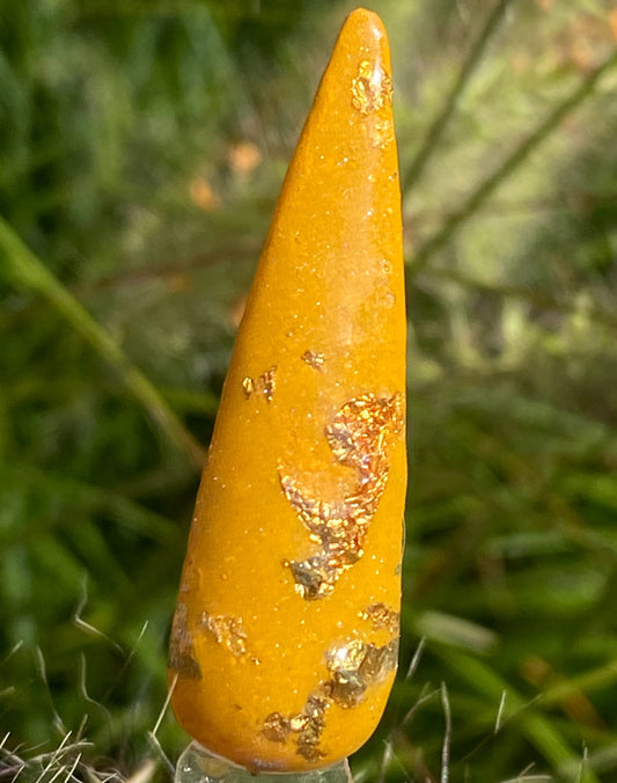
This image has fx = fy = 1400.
| the plastic stand base at (233, 774) camera range (centimeters) | 6.1 |
| the orange nail at (308, 455) z distance from camera (centimeters) | 5.8 |
| straight-line distance the plastic stand base at (233, 774) to the orange nail at (308, 455) (centimeters) | 1.5 |
